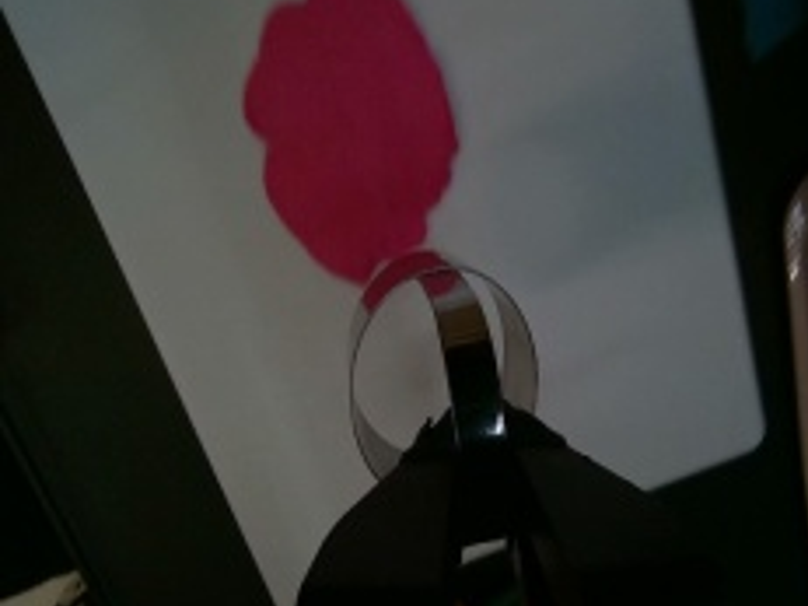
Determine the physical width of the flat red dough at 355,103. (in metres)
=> 0.083 m
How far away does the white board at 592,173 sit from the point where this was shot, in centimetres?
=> 24.0 cm
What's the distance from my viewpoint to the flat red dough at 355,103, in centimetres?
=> 23.9 cm
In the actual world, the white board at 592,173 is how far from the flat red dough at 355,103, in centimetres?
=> 10.7 cm
